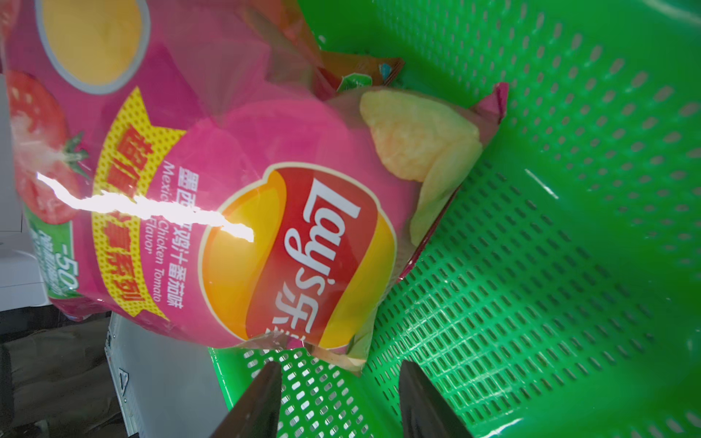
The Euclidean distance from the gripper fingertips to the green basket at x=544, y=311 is 13.2 cm.
